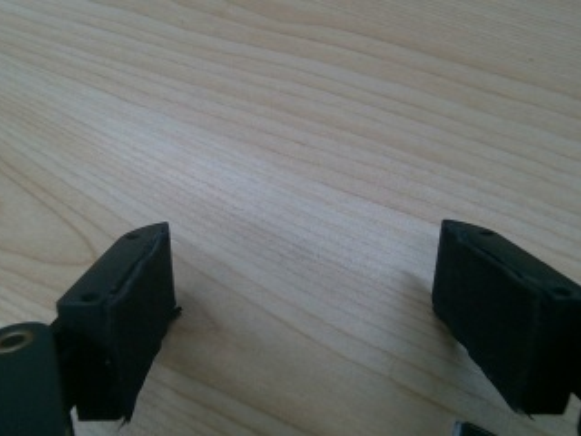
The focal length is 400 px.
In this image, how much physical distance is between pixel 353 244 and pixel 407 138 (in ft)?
0.149

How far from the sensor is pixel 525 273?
6.7 centimetres

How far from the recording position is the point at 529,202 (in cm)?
12.4

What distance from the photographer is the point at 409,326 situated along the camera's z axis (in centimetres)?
10.3

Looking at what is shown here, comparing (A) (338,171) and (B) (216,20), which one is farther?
(B) (216,20)

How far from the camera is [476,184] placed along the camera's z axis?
126 mm

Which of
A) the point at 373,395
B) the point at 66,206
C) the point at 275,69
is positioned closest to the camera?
the point at 373,395

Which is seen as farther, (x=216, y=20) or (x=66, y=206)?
(x=216, y=20)

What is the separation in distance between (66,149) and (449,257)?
12.0 cm

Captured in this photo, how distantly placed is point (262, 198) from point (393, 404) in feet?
0.214

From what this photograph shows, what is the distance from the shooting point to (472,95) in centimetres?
14.6

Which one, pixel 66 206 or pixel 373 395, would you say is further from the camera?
pixel 66 206

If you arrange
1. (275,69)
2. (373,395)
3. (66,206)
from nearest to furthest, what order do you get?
(373,395) < (66,206) < (275,69)

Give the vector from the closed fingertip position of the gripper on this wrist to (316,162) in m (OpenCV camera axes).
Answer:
(0.005, -0.024, 0.015)

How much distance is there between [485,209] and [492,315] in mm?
58

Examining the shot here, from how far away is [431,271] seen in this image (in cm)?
11.1

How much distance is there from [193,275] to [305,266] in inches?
1.22

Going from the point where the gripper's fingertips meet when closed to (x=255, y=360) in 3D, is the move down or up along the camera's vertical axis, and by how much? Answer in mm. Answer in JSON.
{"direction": "down", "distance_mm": 29}

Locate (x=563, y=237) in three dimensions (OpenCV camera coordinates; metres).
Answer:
(0.079, 0.006, 0.118)

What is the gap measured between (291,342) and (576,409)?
0.060 metres

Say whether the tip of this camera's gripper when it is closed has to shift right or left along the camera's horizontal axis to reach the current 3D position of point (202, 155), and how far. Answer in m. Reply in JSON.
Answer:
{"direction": "left", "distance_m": 0.032}

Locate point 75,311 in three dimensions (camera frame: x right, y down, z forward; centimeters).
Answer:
(-3.2, 1.4, 5.8)

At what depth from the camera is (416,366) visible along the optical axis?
0.098 m

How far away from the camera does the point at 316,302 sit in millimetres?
105

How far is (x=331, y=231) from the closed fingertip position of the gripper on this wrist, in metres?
0.009

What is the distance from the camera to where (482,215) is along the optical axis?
120mm

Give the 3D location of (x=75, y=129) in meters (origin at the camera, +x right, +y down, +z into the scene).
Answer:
(-0.074, -0.030, 0.131)
